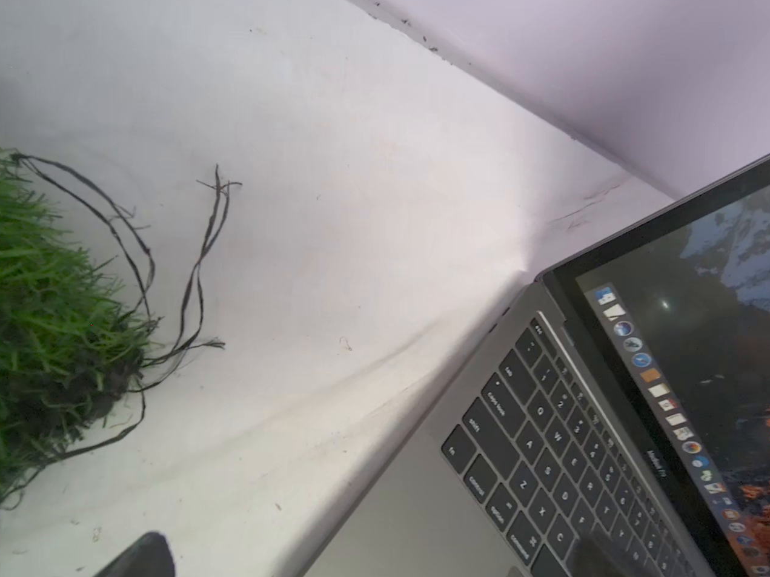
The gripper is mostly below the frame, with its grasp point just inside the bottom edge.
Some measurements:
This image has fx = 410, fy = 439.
Measured left/right from the fingertips, the laptop located at [710, 399] sits 7.9 in to the right.
The fingertips would come level with the laptop located at [710, 399] after a forward move of 5.5 in.
